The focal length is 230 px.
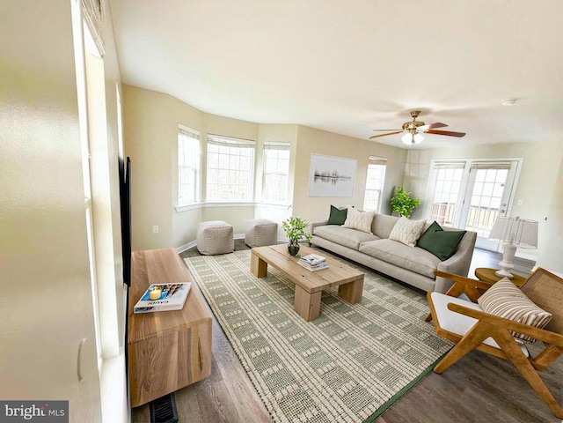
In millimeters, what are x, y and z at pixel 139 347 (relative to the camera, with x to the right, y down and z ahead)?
(-785, 751, 1265)

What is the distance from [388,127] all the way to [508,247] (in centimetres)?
272

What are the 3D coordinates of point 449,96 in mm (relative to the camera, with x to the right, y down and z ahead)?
(1921, -1309, 2611)

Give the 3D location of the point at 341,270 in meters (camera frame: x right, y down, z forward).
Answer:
(0.67, 0.66, 2.56)

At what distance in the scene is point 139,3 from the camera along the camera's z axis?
1.54 m

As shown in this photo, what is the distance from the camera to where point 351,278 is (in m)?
2.42

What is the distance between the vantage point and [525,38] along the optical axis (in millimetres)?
1554

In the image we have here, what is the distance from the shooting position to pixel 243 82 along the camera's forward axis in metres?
2.68

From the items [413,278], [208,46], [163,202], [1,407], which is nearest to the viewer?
[1,407]

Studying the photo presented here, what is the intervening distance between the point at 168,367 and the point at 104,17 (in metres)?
1.94

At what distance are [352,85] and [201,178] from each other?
2907 millimetres

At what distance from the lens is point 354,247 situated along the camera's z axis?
3590mm

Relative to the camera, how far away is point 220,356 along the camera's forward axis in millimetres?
1771

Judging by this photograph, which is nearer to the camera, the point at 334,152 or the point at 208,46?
the point at 208,46

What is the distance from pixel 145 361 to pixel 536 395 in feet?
8.55

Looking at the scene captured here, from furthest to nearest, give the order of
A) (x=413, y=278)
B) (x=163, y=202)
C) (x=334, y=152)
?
(x=334, y=152) → (x=163, y=202) → (x=413, y=278)

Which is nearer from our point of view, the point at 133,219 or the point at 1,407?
the point at 1,407

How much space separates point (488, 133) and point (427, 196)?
2.30 metres

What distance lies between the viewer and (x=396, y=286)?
120 inches

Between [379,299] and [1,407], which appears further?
[379,299]

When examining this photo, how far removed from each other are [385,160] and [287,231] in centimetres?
458

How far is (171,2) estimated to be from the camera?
4.94ft

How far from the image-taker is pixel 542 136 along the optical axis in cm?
418
